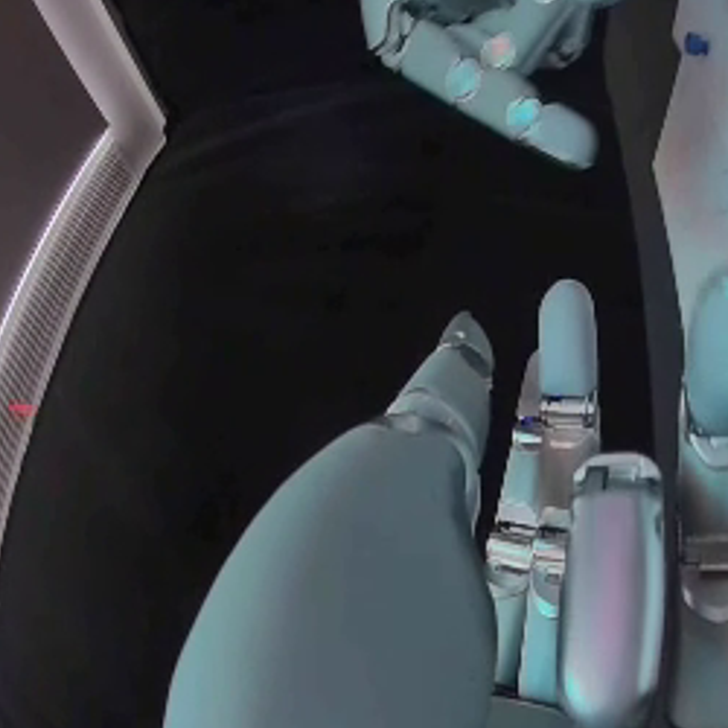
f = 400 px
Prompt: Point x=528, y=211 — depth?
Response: Roughly 72.6 centimetres.

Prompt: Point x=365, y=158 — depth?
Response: Roughly 92.4 centimetres.

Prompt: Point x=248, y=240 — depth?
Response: Roughly 92.0 centimetres.

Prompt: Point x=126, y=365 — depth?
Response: Roughly 88.4 centimetres.

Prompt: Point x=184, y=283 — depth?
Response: Roughly 93.3 centimetres.

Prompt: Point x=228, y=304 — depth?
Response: Roughly 84.9 centimetres.

